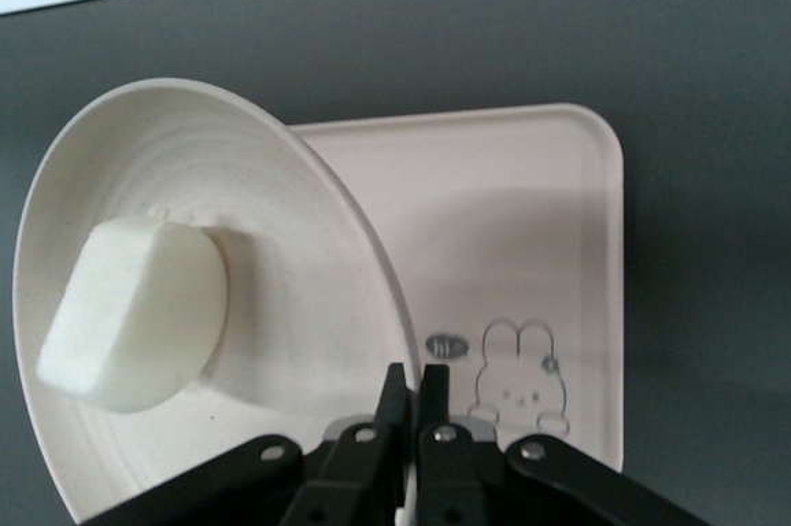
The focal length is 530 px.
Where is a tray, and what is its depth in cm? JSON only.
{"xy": [521, 200], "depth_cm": 31.2}
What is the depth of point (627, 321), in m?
0.291
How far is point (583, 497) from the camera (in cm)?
9.6
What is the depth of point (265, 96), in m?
0.388
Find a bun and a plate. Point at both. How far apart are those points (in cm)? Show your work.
Bun: at (130, 317), depth ≈ 17.2 cm
Plate: at (206, 159), depth ≈ 19.0 cm
Offset across the image ≈ 5.6 cm
Depth offset = 19.0 − 17.2 = 1.8 cm
Distance = √(offset across the image² + depth offset²) = √(5.6² + 1.8²) = 5.9 cm
